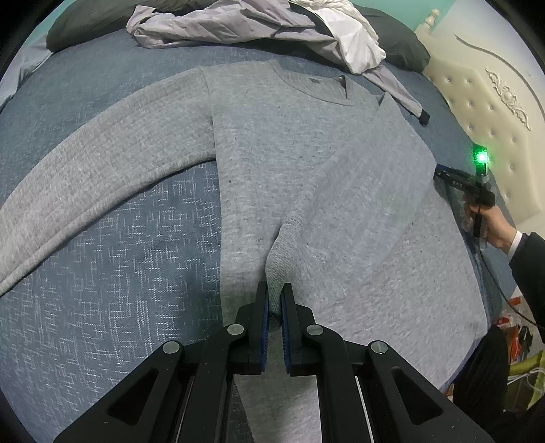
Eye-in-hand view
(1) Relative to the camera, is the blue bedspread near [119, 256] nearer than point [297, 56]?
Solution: Yes.
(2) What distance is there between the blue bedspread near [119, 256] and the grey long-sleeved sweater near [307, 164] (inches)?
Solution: 8.3 inches.
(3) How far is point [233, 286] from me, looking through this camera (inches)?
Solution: 6.2 inches.
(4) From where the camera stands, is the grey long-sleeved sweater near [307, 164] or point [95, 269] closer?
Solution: Point [95, 269].
